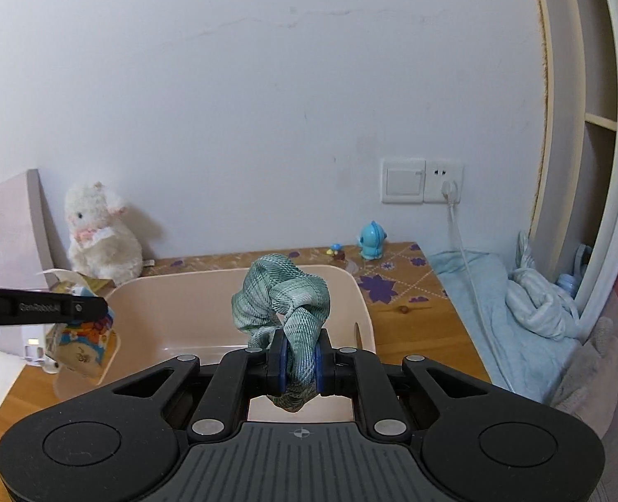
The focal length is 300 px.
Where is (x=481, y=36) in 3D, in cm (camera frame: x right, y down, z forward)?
(33.7, -42.3, 42.6)

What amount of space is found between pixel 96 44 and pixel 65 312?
2.017 ft

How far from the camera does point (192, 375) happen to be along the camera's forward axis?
7.9 cm

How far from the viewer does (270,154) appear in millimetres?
551

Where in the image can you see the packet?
(84,343)

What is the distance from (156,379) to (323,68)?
0.541 metres

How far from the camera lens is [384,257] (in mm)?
584

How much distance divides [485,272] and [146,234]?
73.1cm

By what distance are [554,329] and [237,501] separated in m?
0.606

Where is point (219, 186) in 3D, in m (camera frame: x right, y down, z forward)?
(-0.172, -0.126, 0.577)

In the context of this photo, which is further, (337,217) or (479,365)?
(337,217)

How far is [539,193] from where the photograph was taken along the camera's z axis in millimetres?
572

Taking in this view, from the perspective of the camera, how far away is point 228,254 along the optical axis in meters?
0.647

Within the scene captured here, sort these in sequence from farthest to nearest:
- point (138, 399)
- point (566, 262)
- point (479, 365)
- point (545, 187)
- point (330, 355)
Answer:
1. point (566, 262)
2. point (545, 187)
3. point (479, 365)
4. point (330, 355)
5. point (138, 399)

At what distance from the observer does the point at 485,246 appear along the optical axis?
2.122ft

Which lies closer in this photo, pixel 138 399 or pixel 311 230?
pixel 138 399

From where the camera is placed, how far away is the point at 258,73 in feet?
1.566

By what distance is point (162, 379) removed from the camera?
0.077 meters

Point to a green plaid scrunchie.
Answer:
(283,298)
